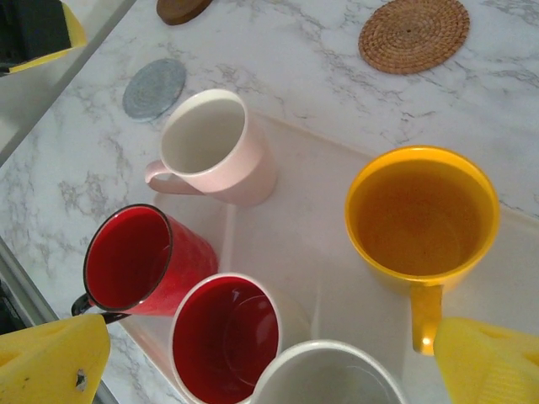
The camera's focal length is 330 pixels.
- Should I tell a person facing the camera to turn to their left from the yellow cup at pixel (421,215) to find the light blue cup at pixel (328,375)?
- No.
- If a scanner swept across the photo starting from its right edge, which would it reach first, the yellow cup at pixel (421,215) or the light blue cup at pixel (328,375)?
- The yellow cup.
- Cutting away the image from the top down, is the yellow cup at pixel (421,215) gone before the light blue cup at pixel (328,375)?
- Yes.
